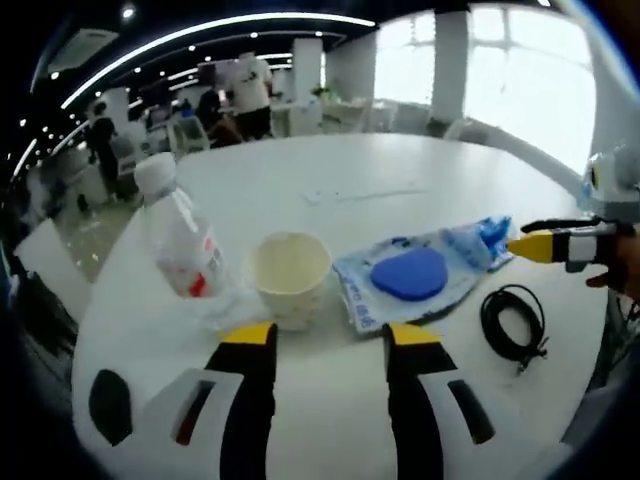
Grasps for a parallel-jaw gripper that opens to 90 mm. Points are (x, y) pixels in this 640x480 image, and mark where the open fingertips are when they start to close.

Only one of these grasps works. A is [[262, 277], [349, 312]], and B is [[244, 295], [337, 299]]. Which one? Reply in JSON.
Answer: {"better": "B", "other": "finger_hits_object"}

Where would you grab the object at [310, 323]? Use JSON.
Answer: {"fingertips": [[245, 291], [337, 276]]}

